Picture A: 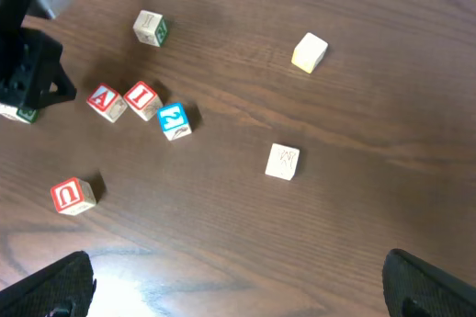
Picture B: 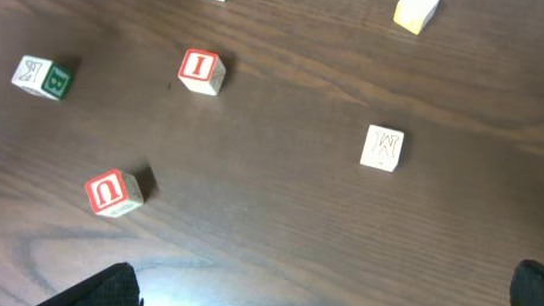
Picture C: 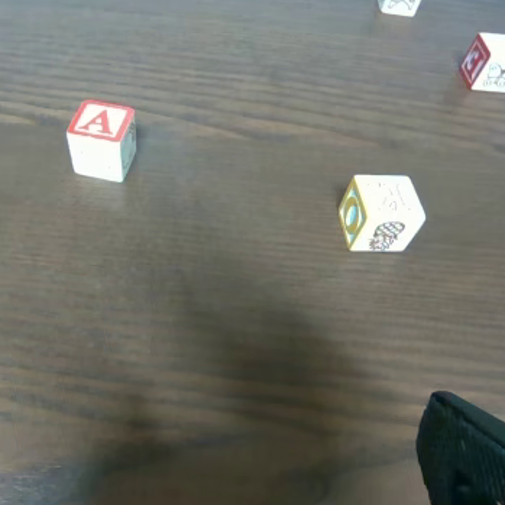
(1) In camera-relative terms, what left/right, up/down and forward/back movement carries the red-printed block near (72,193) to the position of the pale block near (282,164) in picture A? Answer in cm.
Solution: 22.7cm to the right / 3.1cm up / 0.3cm forward.
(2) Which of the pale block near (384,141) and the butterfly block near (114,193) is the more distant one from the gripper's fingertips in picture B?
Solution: The butterfly block.
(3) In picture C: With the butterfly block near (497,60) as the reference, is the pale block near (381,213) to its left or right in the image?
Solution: Left.
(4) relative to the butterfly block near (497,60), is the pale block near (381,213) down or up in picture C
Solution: Down.
